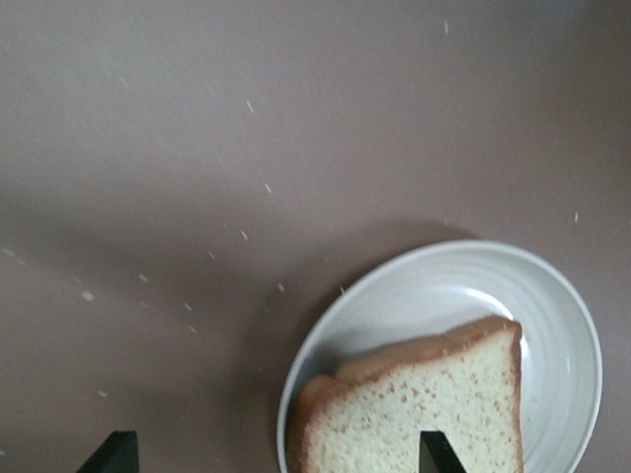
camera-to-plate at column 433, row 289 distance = 0.266m
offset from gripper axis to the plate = right 0.079m, up 0.037m
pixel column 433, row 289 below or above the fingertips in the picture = above
